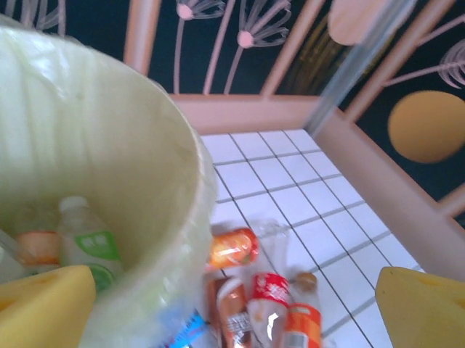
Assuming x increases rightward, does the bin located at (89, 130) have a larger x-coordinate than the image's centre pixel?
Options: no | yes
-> no
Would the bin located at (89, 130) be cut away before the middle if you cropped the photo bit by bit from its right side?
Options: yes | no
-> no
